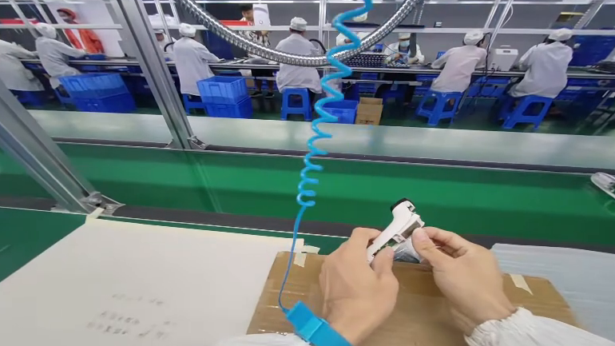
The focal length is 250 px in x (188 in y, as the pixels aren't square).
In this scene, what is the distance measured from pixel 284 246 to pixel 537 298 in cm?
33.6

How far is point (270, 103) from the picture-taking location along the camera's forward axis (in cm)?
540.5

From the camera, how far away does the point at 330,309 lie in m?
0.204

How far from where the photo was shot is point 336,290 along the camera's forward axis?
21.2 centimetres

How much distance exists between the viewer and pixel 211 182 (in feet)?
2.894

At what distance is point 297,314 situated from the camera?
0.187 meters

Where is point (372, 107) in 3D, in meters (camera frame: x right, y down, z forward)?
(0.729, -0.940, 2.901)

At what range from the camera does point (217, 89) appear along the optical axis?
129.87 inches

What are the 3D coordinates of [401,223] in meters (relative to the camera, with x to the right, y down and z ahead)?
(0.106, 0.076, 0.272)

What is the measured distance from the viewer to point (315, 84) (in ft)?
11.071

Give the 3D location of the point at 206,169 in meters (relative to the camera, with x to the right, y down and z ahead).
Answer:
(-0.338, -0.009, 0.847)

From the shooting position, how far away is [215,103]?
3.457m

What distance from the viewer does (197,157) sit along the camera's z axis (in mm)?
806
